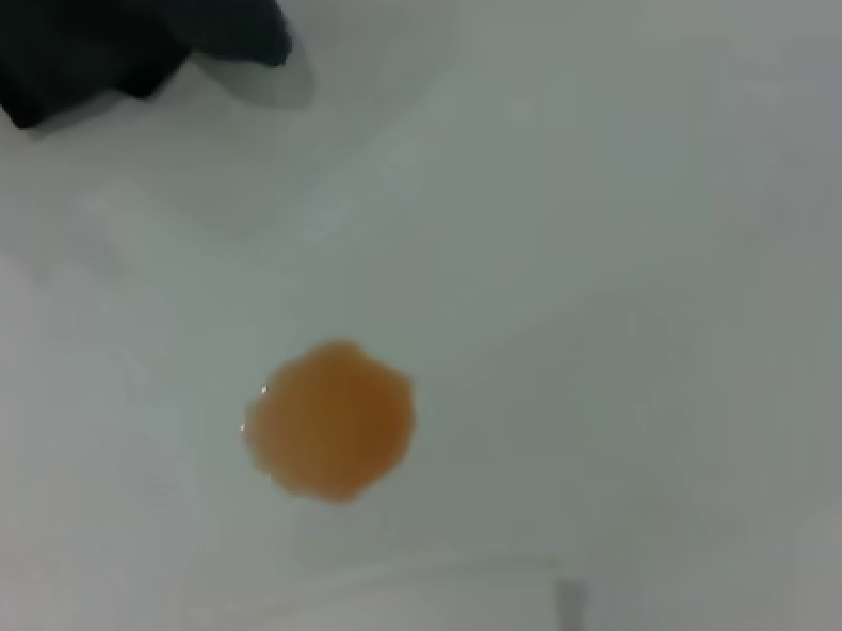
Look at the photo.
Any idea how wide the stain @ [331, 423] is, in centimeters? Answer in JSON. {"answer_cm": 3.8}
